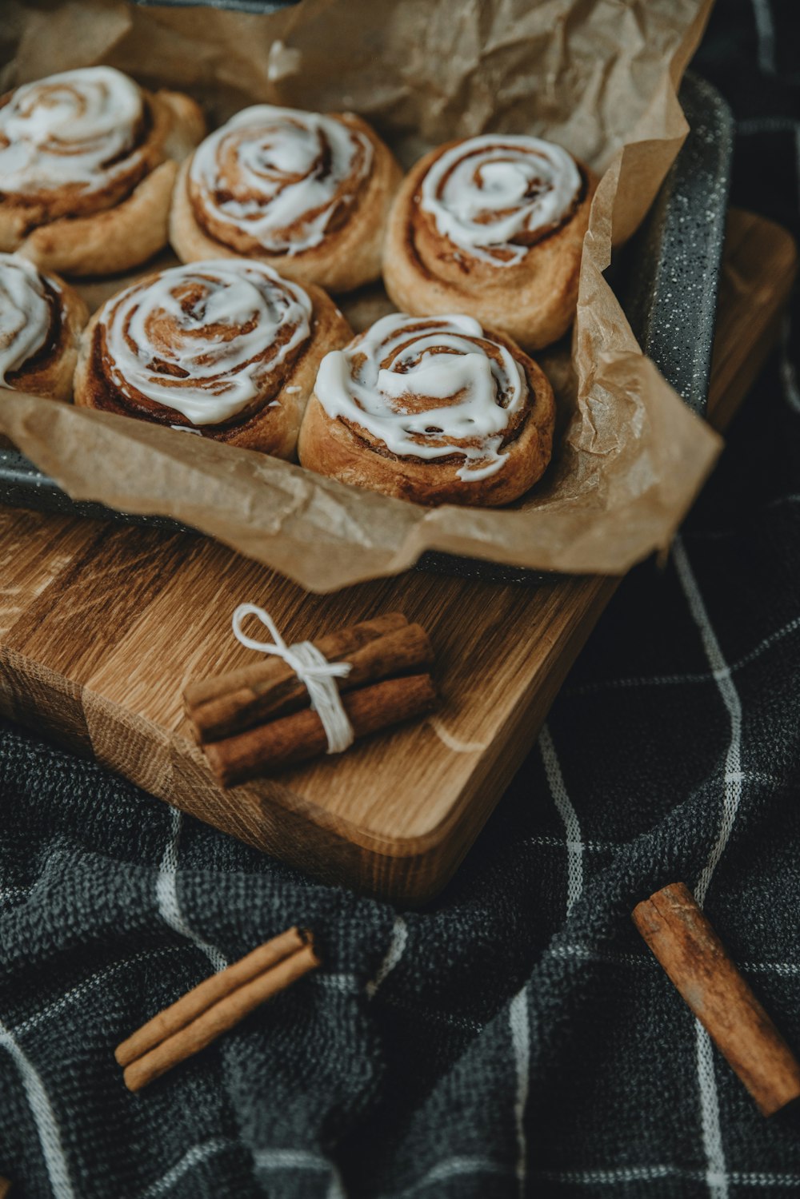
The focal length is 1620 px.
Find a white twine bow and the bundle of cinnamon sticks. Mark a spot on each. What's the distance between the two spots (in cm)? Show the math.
White twine bow: pixel (306, 674), depth: about 46.0 cm
Bundle of cinnamon sticks: pixel (282, 703), depth: about 46.0 cm
Difference in the image plane: about 1.1 cm
Depth difference = 46.0 - 46.0 = 0.0 cm
Straight-line distance = sqrt(difference in the image plane^2 + depth difference^2) = sqrt(1.1^2 + 0.0^2) = 1.1 cm
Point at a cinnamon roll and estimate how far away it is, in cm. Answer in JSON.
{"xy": [211, 352], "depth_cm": 52.1}
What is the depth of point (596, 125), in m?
0.594
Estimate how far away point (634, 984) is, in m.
0.471
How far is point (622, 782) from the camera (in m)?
0.511
